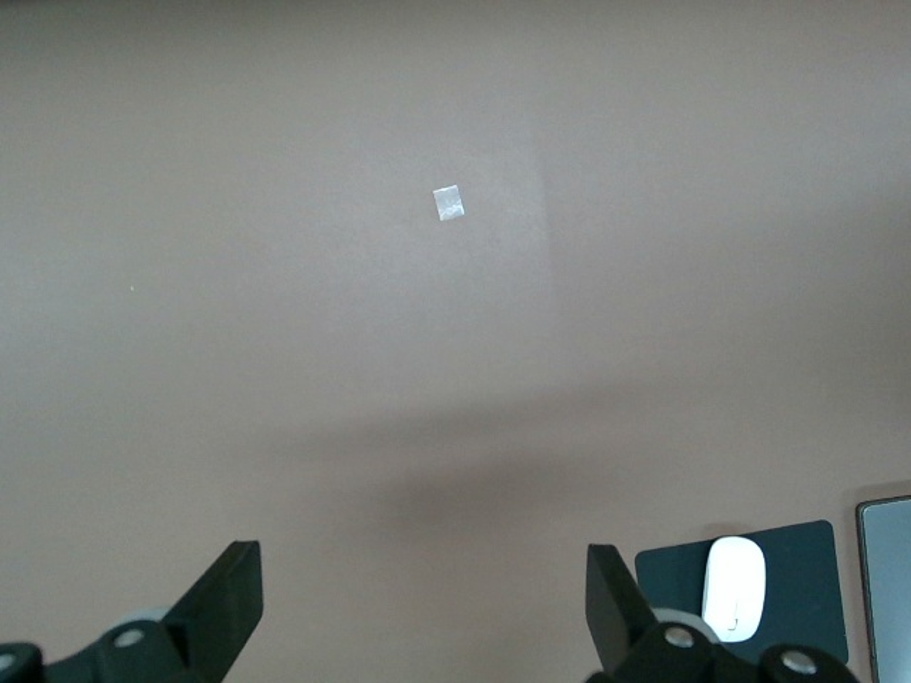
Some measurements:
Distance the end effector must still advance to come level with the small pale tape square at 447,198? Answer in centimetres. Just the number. 38.3
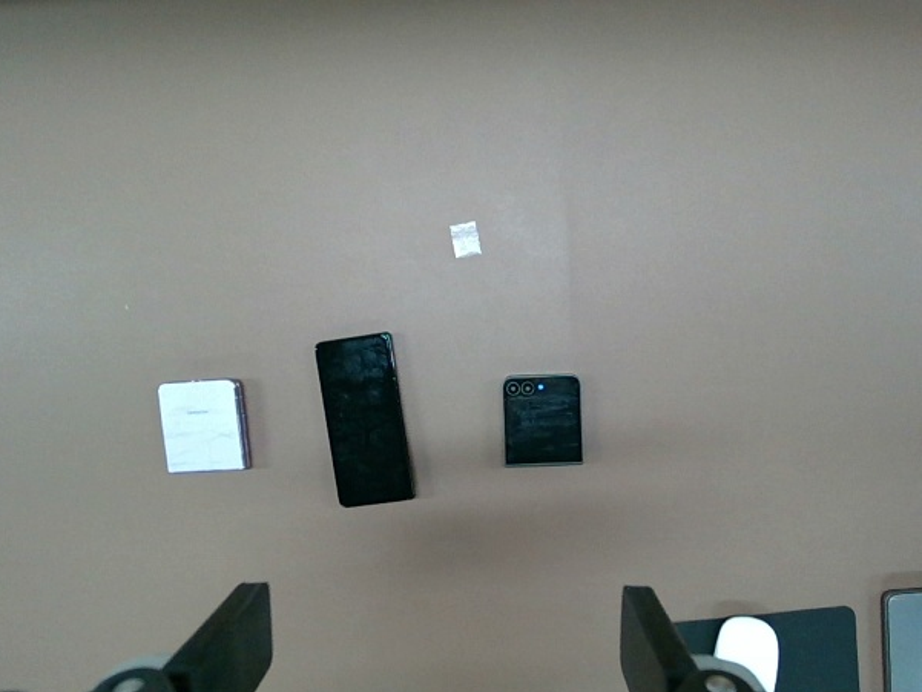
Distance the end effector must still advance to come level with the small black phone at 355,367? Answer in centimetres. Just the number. 38.5
